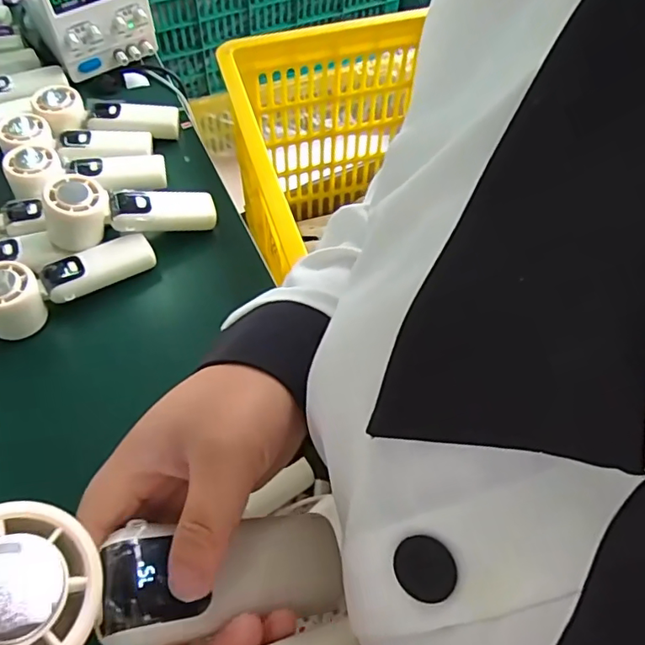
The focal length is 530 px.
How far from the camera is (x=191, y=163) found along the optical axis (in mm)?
624

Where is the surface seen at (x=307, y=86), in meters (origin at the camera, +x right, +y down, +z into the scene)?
(-0.021, -0.329, 0.729)

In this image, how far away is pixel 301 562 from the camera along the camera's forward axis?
0.768 feet

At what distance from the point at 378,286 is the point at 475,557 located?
0.092 m

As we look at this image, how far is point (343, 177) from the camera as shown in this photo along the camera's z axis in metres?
0.897

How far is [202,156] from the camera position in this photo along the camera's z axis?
645 mm

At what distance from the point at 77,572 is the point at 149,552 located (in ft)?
0.105

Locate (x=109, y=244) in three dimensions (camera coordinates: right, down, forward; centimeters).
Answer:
(-21.4, -7.8, 51.7)

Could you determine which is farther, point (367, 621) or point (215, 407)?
point (215, 407)

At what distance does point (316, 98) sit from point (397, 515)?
68.9 centimetres

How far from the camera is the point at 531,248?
14.7 cm

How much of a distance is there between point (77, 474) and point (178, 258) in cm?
23.4

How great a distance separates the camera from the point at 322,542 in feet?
0.803

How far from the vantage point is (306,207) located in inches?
36.79

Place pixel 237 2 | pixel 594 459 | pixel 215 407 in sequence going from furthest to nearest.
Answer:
1. pixel 237 2
2. pixel 215 407
3. pixel 594 459

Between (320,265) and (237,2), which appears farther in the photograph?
(237,2)

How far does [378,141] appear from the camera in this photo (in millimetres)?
843

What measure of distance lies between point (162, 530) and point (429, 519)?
0.110 metres

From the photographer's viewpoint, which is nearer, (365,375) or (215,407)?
(365,375)

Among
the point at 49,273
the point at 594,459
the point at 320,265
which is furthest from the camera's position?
the point at 49,273

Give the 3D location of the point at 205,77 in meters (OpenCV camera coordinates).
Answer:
(-0.267, -0.560, 1.178)

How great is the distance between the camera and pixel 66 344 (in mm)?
510
